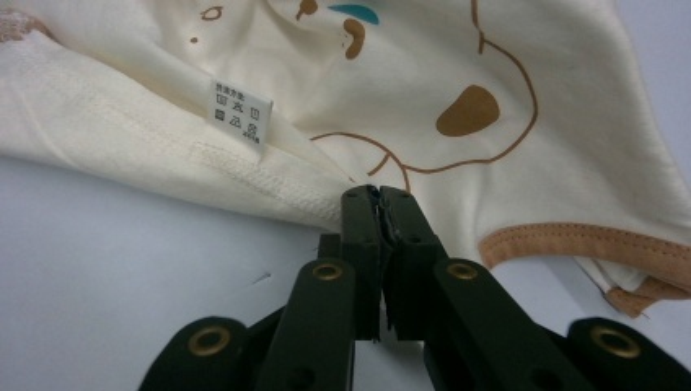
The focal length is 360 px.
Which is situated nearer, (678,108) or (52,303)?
(52,303)

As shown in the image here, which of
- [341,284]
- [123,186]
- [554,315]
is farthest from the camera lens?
[554,315]

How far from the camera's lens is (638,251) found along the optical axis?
0.115 metres

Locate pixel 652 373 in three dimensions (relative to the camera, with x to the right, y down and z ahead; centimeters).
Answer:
(4.4, 2.5, 5.0)

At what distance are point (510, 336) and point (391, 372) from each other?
54 millimetres

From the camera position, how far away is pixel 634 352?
54 mm

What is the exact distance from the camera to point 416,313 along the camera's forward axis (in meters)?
0.078

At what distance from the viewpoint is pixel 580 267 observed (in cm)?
13.5

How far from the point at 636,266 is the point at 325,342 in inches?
4.65

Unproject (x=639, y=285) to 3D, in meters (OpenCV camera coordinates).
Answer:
(0.105, 0.032, 0.125)

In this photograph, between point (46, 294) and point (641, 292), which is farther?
point (641, 292)

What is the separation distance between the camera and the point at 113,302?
0.106m

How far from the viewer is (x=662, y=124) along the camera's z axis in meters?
0.172

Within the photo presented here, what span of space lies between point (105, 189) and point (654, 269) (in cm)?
16.6

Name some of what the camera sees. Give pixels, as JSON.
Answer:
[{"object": "small white care label", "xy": [243, 111]}]

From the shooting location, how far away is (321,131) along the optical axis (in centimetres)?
13.7

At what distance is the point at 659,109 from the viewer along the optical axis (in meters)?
0.175

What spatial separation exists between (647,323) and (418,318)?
10.9 cm
